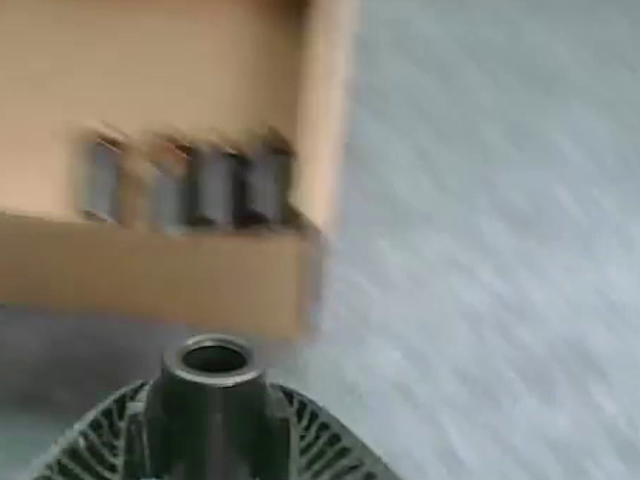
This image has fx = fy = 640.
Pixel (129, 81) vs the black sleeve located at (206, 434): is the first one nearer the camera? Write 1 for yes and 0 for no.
0

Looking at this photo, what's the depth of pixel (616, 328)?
Roughly 23.4cm.

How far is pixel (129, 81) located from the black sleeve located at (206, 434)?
About 22.6cm.

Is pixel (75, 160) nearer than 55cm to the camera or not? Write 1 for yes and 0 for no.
1

